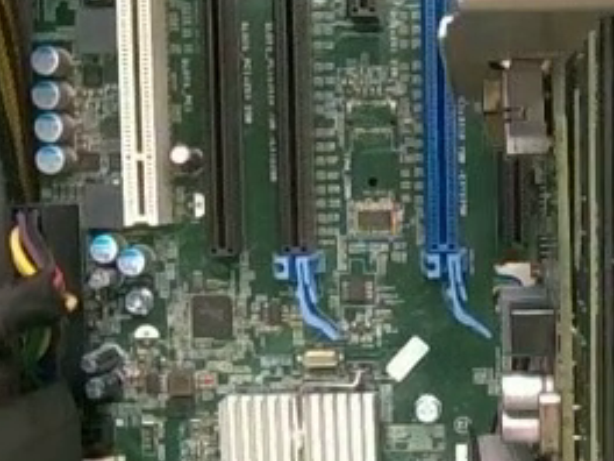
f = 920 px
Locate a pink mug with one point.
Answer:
There isn't a pink mug in this view.
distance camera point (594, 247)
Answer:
The depth is 25 centimeters.
